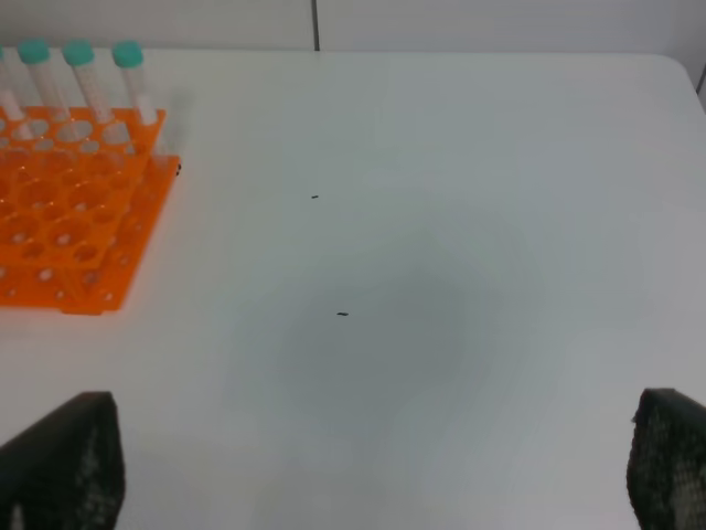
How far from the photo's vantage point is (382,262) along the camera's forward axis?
0.50 meters

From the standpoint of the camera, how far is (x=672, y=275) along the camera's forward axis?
1.572 feet

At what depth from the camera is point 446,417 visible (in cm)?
41.1

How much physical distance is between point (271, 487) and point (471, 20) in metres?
0.50

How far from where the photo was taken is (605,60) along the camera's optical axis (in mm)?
670

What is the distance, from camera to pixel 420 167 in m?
0.57

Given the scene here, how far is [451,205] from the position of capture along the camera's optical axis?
0.54 metres

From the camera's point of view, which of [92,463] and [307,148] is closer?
[92,463]

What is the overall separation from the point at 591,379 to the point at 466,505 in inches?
4.70

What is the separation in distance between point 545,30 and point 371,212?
29.3cm

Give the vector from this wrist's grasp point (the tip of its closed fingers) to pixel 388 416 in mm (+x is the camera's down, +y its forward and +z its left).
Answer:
(61, 293, -19)

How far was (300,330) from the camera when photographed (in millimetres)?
460

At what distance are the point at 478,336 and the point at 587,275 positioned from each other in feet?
0.33

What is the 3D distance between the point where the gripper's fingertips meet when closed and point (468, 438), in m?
0.30

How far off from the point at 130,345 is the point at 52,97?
21.3cm

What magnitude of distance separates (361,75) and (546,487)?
1.454 feet

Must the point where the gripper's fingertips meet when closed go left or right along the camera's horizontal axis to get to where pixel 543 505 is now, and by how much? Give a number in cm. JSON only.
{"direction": "right", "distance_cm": 10.2}

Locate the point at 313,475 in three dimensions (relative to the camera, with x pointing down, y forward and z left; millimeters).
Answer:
(120, 389, 21)

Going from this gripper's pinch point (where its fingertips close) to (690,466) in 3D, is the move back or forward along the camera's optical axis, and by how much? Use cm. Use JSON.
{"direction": "back", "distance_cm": 1.9}

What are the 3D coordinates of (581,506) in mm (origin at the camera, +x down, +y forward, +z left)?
(131, 371, -128)

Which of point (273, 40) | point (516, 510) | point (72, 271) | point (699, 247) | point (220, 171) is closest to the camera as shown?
point (516, 510)

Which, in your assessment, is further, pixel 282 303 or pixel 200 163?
pixel 200 163

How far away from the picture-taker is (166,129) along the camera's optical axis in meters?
0.62

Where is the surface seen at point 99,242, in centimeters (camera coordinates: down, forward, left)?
(-1.8, 45.0, 16.9)

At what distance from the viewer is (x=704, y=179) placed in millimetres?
546

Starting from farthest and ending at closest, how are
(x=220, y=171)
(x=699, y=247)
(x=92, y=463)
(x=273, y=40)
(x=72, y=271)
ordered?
(x=273, y=40) > (x=220, y=171) > (x=699, y=247) > (x=72, y=271) > (x=92, y=463)

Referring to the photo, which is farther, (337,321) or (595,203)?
(595,203)
